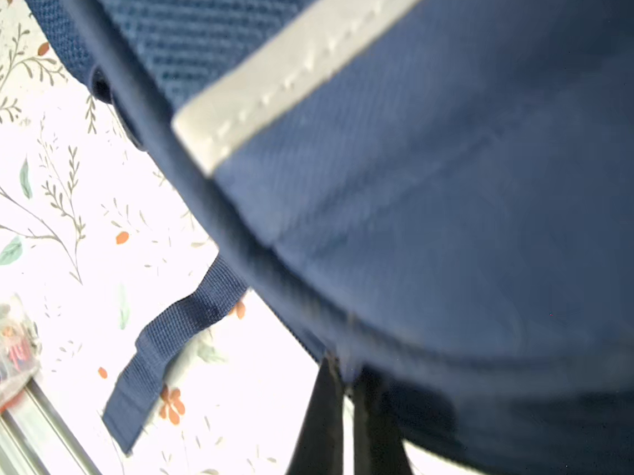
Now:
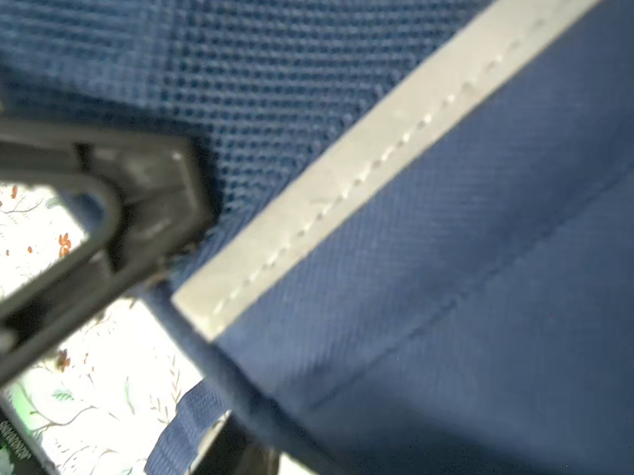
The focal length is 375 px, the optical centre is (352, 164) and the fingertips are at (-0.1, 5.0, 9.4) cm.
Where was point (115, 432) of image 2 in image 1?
[7, 211]
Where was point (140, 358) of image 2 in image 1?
[39, 146]
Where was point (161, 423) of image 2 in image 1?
[54, 208]
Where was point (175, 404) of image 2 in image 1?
[70, 194]
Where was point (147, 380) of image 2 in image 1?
[45, 168]
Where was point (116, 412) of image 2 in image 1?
[11, 193]
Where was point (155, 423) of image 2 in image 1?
[48, 206]
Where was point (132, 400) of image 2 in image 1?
[27, 184]
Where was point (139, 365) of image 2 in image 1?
[37, 153]
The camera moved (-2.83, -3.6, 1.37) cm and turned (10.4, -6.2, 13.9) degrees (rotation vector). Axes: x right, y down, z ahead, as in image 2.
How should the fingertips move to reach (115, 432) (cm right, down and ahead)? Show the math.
Same point in image 1: (7, 211)
Lens distortion: small, but non-square pixels can throw off triangulation
Depth by eye ~ 23.6 cm
Right of the camera ~ -14.9 cm
Down from the camera ~ 15.9 cm
Offset = (right, down, depth) - fingertips = (-14.9, 15.9, 23.6) - (-0.1, 5.0, 9.4) = (-14.8, 10.9, 14.2) cm
Would the fingertips close on that exact spot? no
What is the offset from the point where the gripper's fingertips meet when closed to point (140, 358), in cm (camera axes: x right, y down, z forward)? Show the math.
Same point in image 1: (39, 146)
Lens distortion: small, but non-square pixels can throw off triangulation
Depth by eye ~ 23.4 cm
Right of the camera ~ -13.2 cm
Down from the camera ~ 11.4 cm
Offset = (right, down, depth) - fingertips = (-13.2, 11.4, 23.4) - (-0.1, 5.0, 9.4) = (-13.1, 6.4, 14.0) cm
Would the fingertips close on that exact spot? no
